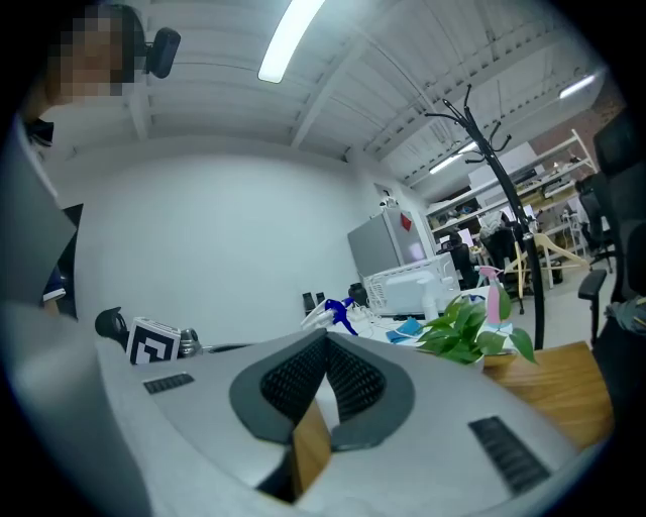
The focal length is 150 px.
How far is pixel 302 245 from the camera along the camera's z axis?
1280 mm

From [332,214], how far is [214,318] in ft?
4.496

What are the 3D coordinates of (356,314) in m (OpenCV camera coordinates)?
(0.198, 0.351, 0.892)

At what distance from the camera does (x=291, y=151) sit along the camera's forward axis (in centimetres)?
152.1

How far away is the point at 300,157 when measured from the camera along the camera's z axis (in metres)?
1.570

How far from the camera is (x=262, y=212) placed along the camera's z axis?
1.174m

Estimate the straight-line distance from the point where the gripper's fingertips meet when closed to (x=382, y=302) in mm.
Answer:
766

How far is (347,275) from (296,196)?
35.54 inches

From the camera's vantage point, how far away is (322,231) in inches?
56.44

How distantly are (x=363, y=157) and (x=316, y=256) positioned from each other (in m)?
1.719

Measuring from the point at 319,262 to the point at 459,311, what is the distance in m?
1.122

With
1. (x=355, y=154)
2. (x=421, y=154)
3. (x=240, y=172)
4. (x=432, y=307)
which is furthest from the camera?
(x=421, y=154)

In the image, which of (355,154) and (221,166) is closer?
(221,166)

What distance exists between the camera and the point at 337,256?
1444mm

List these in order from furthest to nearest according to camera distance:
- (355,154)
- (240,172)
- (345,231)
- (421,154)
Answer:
(421,154)
(355,154)
(345,231)
(240,172)

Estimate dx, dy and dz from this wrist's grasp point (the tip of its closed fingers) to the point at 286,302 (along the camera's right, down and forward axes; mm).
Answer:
(-275, 280, 976)

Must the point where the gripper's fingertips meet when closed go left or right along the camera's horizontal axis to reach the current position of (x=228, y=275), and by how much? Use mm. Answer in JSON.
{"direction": "left", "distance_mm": 638}

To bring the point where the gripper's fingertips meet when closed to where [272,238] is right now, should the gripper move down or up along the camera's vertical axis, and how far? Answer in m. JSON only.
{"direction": "up", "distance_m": 0.198}

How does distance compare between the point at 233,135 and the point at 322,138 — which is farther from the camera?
the point at 322,138

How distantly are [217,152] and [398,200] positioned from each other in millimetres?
2306

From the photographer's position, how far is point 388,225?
1162 millimetres

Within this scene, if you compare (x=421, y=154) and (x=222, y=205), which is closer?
(x=222, y=205)

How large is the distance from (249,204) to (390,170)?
7.676ft

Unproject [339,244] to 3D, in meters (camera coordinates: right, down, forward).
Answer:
(0.151, -0.123, 1.497)

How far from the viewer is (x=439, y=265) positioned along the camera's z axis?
542 millimetres

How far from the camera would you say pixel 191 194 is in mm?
895

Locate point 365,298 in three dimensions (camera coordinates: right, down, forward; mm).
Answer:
(309, 307, 1095)
